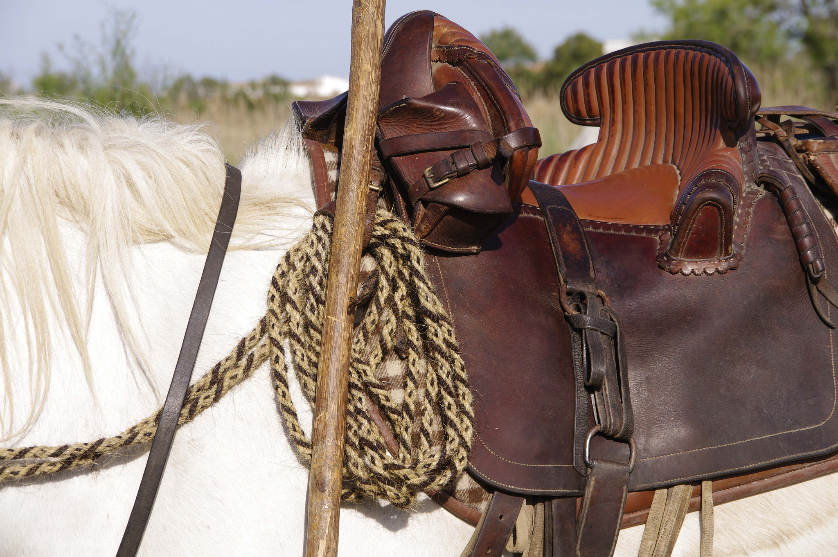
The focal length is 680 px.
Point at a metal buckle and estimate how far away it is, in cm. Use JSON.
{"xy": [588, 448], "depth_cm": 66.5}
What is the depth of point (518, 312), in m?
0.691
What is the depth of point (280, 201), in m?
0.713
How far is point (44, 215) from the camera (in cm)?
62.0
